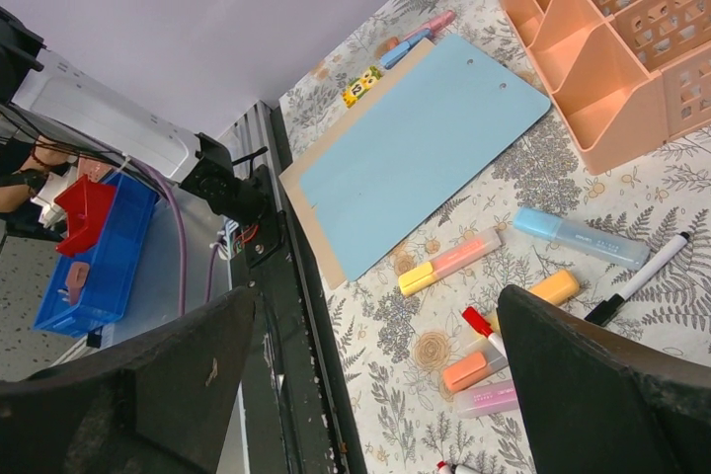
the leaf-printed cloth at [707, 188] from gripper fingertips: 13.4in.
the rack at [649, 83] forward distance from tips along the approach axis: 8.5in.
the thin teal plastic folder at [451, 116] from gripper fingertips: 17.0in.
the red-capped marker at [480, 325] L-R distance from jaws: Right by 3.6in.
